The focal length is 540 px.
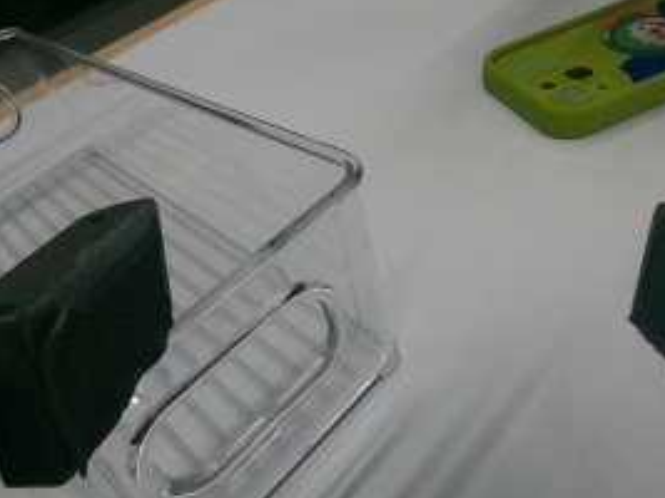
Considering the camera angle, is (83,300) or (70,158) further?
(70,158)

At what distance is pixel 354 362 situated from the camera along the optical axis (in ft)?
0.551

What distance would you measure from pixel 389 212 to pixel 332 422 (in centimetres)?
9.3

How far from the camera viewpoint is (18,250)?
0.269 metres

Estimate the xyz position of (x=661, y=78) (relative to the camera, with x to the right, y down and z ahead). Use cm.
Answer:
(14.2, -7.3, 22.3)

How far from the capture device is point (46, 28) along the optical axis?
159.2 cm

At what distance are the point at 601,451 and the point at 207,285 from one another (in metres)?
0.149

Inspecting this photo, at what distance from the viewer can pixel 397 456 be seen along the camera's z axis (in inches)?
5.86

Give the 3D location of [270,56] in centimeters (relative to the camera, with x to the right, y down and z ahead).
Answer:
(-4.1, -12.9, 36.5)

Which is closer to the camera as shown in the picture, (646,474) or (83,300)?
(83,300)

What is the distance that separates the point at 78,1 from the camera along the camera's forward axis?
5.405ft

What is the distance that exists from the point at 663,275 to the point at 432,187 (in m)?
0.144

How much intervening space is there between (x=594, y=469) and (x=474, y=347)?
0.048 m

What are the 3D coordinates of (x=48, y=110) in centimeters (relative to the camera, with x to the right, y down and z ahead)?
(-15.8, -7.7, 30.9)

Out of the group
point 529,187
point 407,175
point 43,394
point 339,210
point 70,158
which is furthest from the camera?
point 70,158

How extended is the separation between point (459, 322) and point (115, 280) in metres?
0.122

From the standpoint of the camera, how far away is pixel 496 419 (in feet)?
0.488

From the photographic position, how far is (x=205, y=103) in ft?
0.534

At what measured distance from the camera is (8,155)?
313 millimetres

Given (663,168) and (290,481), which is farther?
(663,168)

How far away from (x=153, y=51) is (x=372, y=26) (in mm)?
176

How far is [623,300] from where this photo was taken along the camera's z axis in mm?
165

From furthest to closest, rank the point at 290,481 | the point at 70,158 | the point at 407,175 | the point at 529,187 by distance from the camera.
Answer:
the point at 70,158 → the point at 407,175 → the point at 529,187 → the point at 290,481
